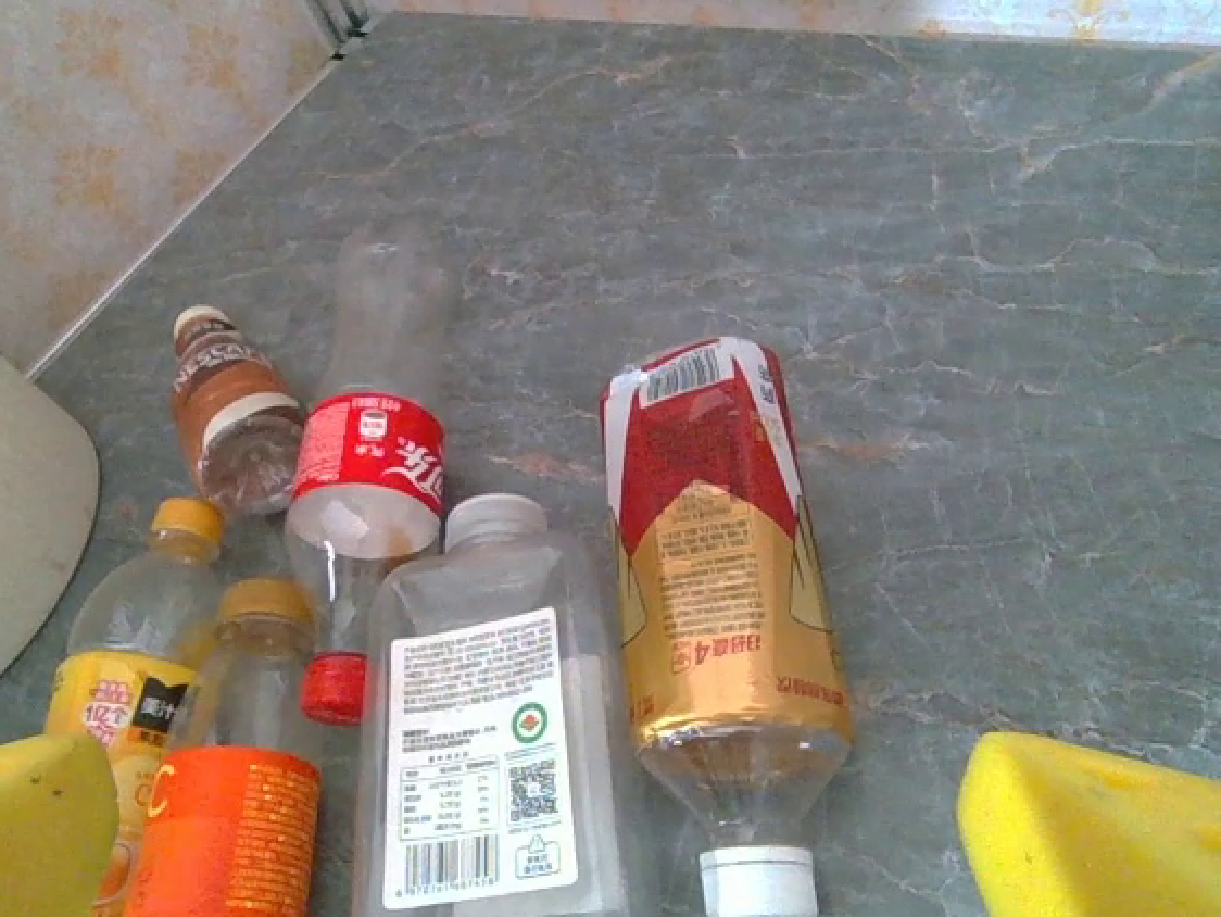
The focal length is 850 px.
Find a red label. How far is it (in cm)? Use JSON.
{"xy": [363, 472], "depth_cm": 33.3}
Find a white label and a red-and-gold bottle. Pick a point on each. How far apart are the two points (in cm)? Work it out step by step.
White label: pixel (483, 787), depth: about 25.5 cm
Red-and-gold bottle: pixel (722, 592), depth: about 24.8 cm
Gap in the image plane: about 9.2 cm
Depth gap = 25.5 - 24.8 = 0.7 cm
Total distance = sqrt(gap in the image plane^2 + depth gap^2) = sqrt(9.2^2 + 0.7^2) = 9.2 cm
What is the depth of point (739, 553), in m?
0.25
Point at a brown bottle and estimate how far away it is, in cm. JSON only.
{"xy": [229, 400], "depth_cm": 37.7}
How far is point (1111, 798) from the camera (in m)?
0.07
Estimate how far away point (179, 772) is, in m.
0.29
